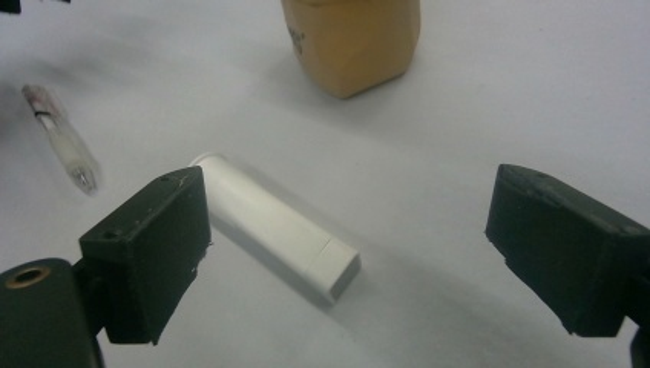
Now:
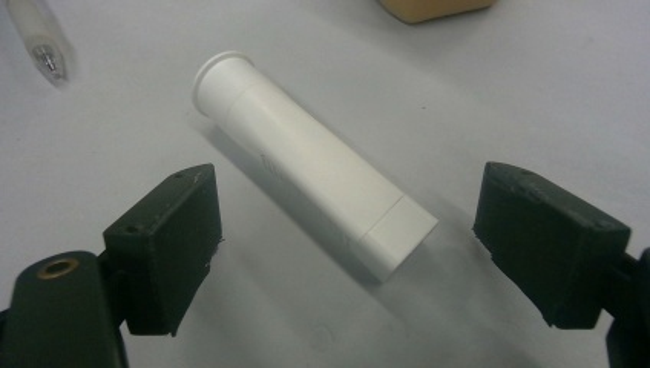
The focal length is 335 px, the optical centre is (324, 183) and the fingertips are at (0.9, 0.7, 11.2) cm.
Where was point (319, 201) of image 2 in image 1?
[275, 252]
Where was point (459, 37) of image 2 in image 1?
[382, 102]
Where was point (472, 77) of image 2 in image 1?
[394, 132]
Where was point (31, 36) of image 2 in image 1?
[69, 162]
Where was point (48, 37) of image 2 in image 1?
[81, 160]
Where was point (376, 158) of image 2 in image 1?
[324, 210]
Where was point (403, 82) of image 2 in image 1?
[341, 146]
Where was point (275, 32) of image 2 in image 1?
[244, 124]
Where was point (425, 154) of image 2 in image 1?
[361, 200]
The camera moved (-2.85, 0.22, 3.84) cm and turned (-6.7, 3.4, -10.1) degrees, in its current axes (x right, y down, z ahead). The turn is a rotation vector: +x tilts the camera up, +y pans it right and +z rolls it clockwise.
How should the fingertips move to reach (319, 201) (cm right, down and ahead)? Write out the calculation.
Match in image 1: (275, 252)
Lens distortion: small
Corrected for the turn = (275, 252) rotated by (6.7, -3.4, 10.1) degrees = (248, 201)
Parallax in x = 248 - 319 = -71 px
Pixels from centre = 248 - 324 = -76 px
Depth = (focal length * move right - pixels from centre * move ahead) / parallax = (335 * (-2.85) - (-76) * 3.84) / (-71) = (-954.75 - (-291.84)) / (-71) = -662.91 / (-71) = 9.3 cm
Right of the camera = (x - centre x) * depth / focal length = (319 - 324) * 9.3 / 335 = -0.1 cm
Down from the camera = (y - centre y) * depth / focal length = (201 - 183) * 9.3 / 335 = 0.5 cm
From the fingertips = (right, down, depth) - fingertips = (-0.1, 0.5, 9.3) - (0.9, 0.7, 11.2) = (-1.0, -0.2, -1.9) cm
Would closing now pinch that exact spot? yes
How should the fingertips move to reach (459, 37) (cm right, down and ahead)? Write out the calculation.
Match in image 1: (382, 102)
Lens distortion: small
Corrected for the turn = (382, 102) rotated by (6.7, -3.4, 10.1) degrees = (380, 71)
Parallax in x = 380 - 459 = -79 px
Pixels from centre = 380 - 324 = 56 px
Depth = (focal length * move right - pixels from centre * move ahead) / parallax = (335 * (-2.85) - 56 * 3.84) / (-79) = (-954.75 - 215.04) / (-79) = -1169.79 / (-79) = 14.8 cm
Right of the camera = (x - centre x) * depth / focal length = (459 - 324) * 14.8 / 335 = 6.0 cm
Down from the camera = (y - centre y) * depth / focal length = (37 - 183) * 14.8 / 335 = -6.5 cm
From the fingertips = (right, down, depth) - fingertips = (6.0, -6.5, 14.8) - (0.9, 0.7, 11.2) = (5.1, -7.2, 3.6) cm
Would closing now pinch that exact spot? no
